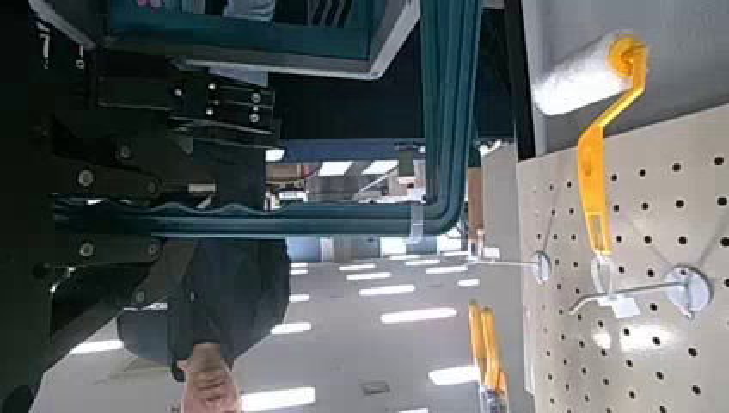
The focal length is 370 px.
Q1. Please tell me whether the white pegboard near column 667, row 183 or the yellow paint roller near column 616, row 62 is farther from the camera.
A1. Looks like the white pegboard.

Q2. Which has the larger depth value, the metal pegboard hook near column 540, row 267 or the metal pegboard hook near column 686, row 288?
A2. The metal pegboard hook near column 540, row 267 is farther.

